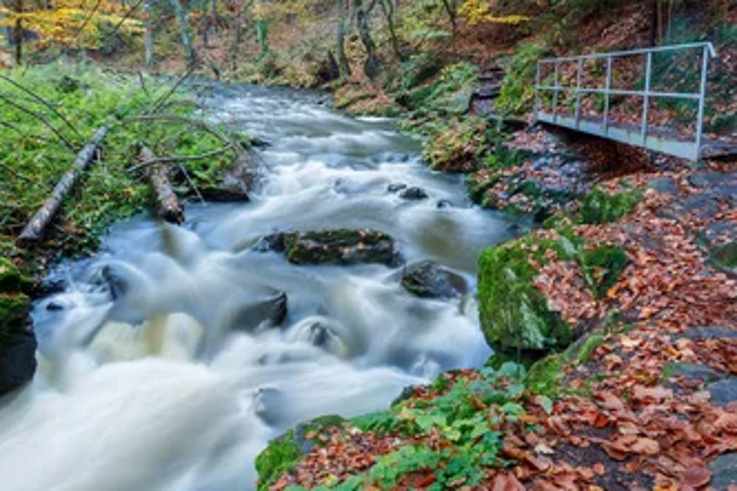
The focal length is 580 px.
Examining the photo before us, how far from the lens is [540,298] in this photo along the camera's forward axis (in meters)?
5.19

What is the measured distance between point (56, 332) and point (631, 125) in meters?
7.73

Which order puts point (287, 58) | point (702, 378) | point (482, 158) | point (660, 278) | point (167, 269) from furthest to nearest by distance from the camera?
point (287, 58), point (482, 158), point (167, 269), point (660, 278), point (702, 378)

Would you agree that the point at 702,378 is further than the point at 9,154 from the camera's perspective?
No

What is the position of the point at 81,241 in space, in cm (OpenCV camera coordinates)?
(-382, -7, 740)

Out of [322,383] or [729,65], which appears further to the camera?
[729,65]

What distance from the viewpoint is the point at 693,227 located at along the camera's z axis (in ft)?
18.4

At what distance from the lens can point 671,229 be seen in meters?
5.62

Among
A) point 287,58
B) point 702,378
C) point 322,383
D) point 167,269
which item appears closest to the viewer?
point 702,378

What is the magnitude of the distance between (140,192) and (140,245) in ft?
4.16

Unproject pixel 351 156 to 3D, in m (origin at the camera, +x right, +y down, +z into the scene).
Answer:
(-0.40, -1.95, 12.40)

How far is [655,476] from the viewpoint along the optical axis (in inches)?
102

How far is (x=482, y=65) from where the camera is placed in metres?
15.2

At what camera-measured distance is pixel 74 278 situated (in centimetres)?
690

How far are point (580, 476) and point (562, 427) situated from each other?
35 centimetres

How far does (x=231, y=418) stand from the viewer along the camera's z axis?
214 inches

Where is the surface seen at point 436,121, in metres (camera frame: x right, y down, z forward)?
(1.55, -3.01, 13.86)

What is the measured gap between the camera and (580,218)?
7.35m

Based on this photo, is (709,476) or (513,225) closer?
(709,476)

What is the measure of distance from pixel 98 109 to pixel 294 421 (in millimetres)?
8761

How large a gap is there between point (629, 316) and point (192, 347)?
433cm

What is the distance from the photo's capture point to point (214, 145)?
34.6 ft

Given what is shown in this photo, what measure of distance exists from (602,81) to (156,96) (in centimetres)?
951
